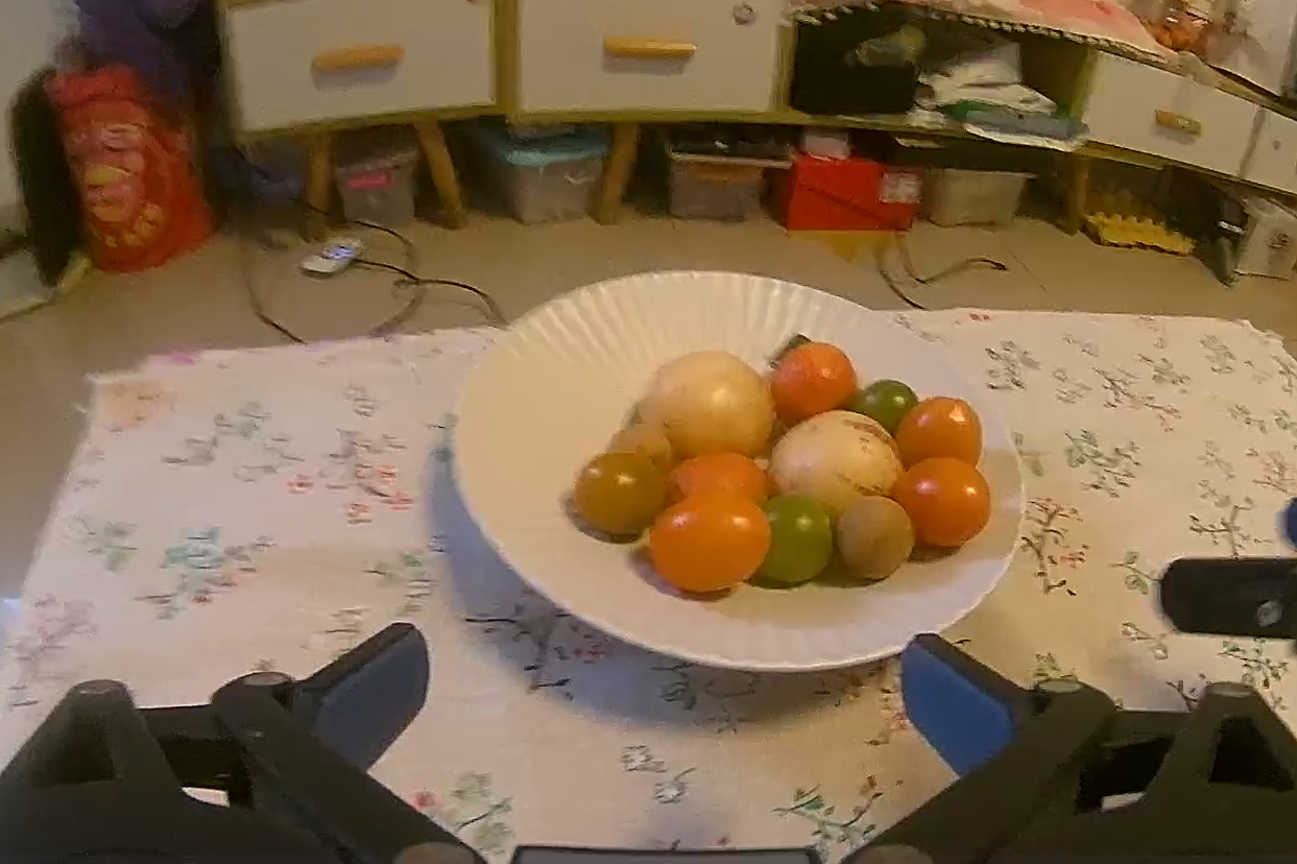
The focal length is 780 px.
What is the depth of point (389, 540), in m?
0.272
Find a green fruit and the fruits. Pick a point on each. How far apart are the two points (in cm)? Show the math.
Green fruit: pixel (794, 538), depth: about 24.6 cm
Fruits: pixel (773, 465), depth: about 27.5 cm
Gap in the image plane: about 2.3 cm
Depth gap = 27.5 - 24.6 = 2.9 cm
Straight-line distance = sqrt(gap in the image plane^2 + depth gap^2) = sqrt(2.3^2 + 2.9^2) = 3.7 cm
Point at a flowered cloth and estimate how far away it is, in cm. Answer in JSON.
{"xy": [272, 476], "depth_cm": 29.2}
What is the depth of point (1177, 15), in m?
1.107
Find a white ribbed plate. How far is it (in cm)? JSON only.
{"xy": [565, 372], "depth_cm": 31.0}
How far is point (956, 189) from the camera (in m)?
1.175
